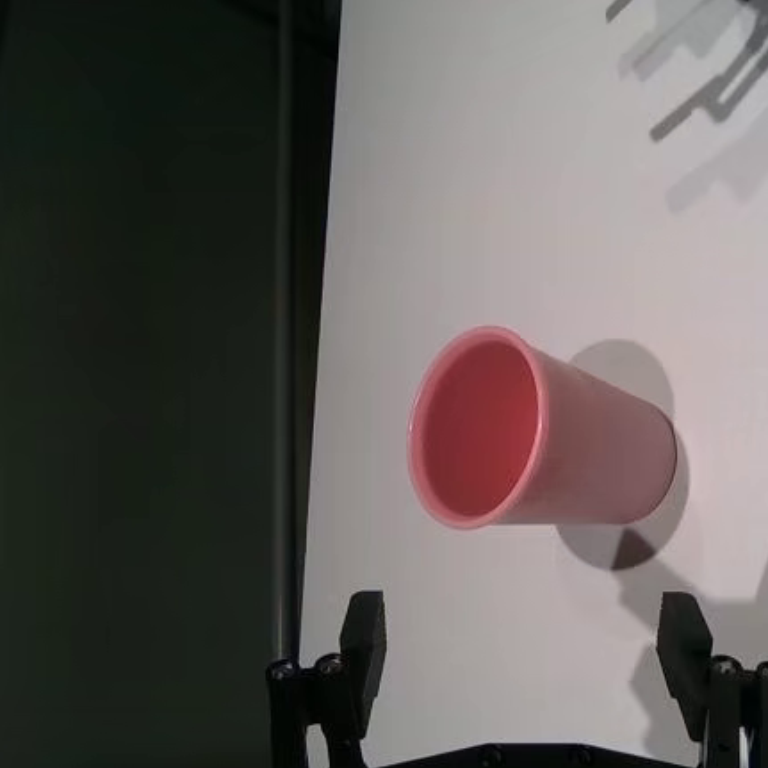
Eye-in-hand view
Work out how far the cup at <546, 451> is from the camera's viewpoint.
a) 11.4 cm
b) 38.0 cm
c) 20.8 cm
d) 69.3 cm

c

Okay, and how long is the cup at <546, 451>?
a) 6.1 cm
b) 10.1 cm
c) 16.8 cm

b

